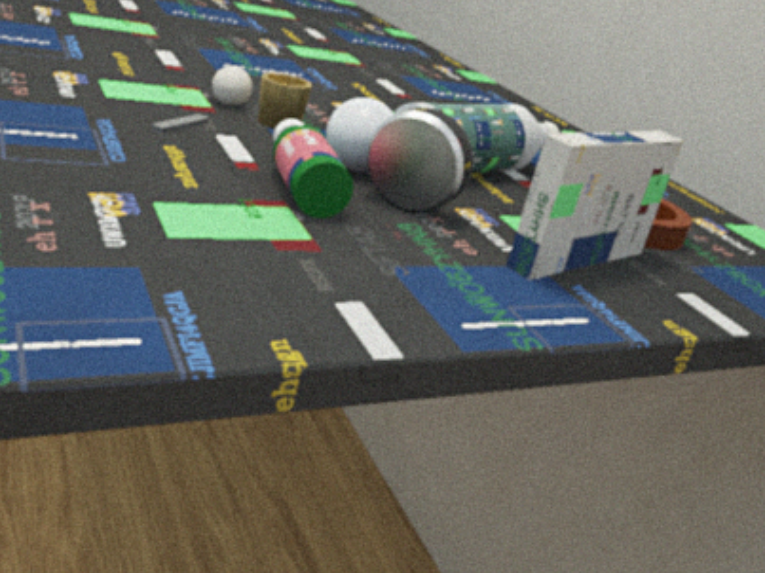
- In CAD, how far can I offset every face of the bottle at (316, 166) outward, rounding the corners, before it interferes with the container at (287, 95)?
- 3.1 in
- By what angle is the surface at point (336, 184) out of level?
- 90°
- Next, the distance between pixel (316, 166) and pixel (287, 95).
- 8.1 in
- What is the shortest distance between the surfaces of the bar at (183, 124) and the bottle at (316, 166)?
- 3.5 in
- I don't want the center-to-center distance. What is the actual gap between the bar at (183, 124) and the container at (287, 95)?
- 2.2 in
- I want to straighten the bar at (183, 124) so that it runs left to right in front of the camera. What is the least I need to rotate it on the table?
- 64°
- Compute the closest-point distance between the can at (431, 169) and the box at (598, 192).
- 2.7 in
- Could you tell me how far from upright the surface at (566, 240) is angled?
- 0°
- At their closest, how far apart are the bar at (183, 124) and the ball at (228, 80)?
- 2.2 in
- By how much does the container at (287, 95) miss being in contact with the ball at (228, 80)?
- 0.8 in
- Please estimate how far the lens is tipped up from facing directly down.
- 64°
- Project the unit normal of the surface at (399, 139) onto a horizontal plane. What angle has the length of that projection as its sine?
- 90°
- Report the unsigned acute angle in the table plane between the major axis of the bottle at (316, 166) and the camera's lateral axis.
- 72°
